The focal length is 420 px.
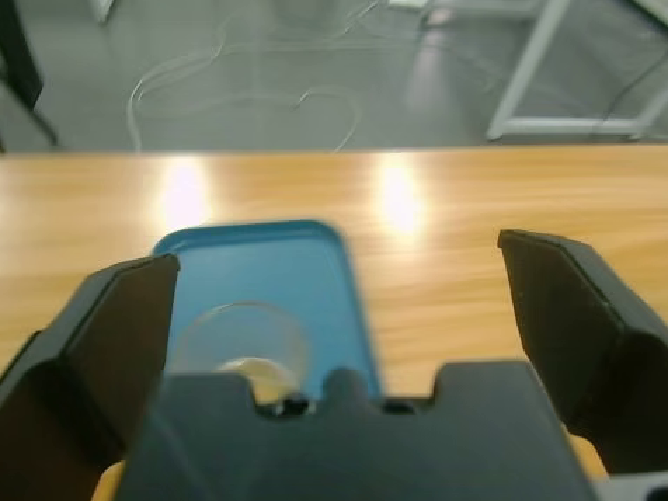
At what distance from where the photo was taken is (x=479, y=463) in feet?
0.146

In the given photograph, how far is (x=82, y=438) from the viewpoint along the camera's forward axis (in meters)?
0.078

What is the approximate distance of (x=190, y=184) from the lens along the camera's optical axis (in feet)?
1.381

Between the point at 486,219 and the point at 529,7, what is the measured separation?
3.056 metres

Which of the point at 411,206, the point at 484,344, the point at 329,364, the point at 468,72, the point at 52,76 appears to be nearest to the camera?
the point at 329,364

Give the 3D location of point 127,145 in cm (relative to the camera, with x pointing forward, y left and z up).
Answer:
(164.6, 80.1, 40.4)

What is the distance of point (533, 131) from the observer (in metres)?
1.866

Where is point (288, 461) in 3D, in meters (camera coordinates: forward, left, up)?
(0.046, 0.005, -0.024)

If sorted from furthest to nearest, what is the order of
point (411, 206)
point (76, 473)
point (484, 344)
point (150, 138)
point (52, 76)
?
point (52, 76)
point (150, 138)
point (411, 206)
point (484, 344)
point (76, 473)

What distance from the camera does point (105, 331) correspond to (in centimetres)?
8.4

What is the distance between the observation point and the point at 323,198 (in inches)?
16.79

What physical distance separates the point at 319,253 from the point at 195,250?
0.109m

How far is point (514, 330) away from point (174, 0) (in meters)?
2.844

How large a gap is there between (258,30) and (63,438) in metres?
2.604

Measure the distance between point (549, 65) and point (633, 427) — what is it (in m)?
2.763

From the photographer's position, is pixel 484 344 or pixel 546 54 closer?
pixel 484 344

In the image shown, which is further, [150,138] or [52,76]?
[52,76]

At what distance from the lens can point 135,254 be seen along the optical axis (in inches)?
14.12

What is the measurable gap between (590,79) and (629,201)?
7.498ft

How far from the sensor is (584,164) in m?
0.499

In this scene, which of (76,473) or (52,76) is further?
(52,76)

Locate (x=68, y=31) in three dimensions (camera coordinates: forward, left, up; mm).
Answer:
(2194, 1354, 1111)

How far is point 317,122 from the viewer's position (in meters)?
1.825
